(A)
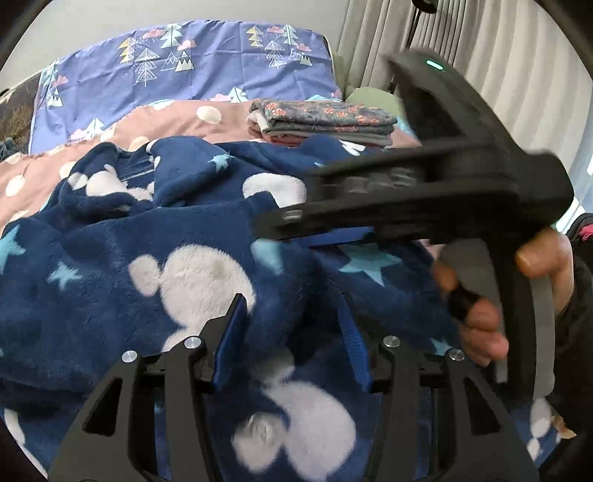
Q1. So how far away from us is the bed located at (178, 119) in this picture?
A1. 462mm.

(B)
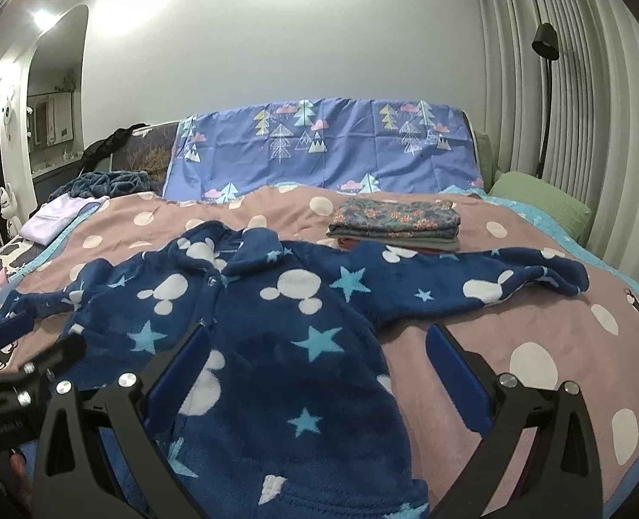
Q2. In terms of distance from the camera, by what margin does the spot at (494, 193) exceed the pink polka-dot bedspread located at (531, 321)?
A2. 784mm.

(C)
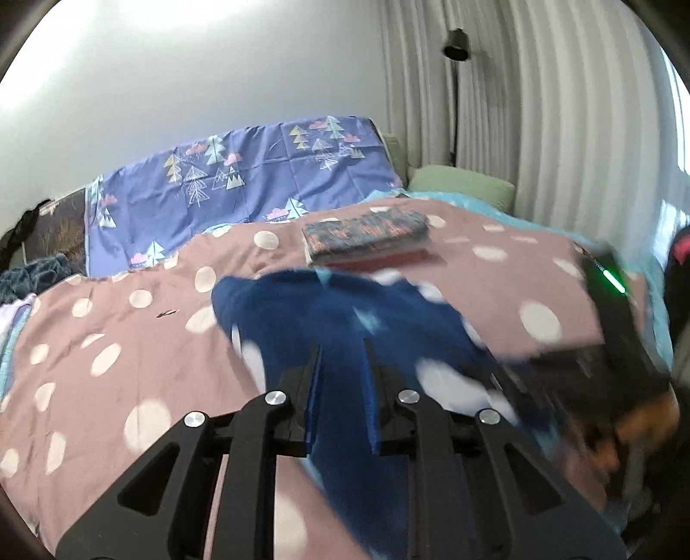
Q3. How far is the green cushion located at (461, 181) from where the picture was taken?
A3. 1050mm.

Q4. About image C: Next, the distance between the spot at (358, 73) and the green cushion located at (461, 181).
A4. 971mm.

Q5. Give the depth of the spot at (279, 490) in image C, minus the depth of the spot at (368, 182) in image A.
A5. 81mm.

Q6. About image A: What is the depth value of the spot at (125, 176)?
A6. 217mm.

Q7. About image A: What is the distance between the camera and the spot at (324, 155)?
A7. 266mm.

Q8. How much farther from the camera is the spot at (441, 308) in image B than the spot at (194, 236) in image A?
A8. 150mm.

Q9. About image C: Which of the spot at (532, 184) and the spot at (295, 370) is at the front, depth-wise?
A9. The spot at (295, 370).

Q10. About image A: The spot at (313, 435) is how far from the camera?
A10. 82mm.

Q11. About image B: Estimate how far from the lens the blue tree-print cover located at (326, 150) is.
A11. 1099mm.

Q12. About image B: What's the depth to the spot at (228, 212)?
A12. 849mm.

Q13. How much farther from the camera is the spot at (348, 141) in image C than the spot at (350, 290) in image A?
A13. 1057mm.

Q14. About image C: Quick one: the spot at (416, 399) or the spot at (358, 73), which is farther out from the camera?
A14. The spot at (358, 73).

